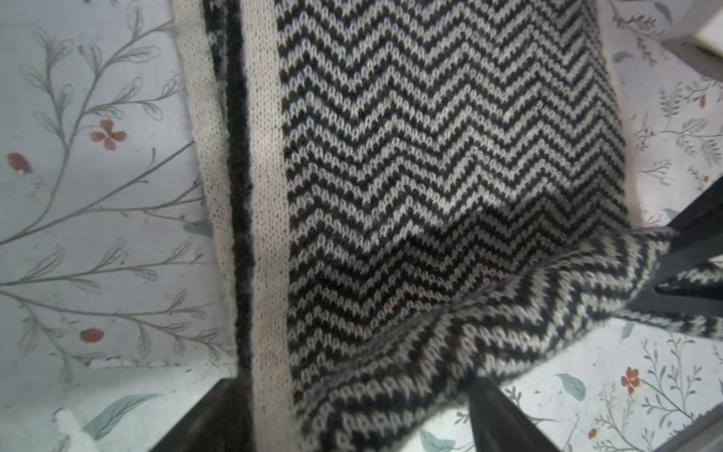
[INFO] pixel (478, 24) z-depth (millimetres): 163
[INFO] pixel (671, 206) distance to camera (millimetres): 224
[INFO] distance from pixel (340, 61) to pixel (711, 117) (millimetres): 302
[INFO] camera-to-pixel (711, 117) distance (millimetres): 238
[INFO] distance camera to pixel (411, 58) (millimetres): 152
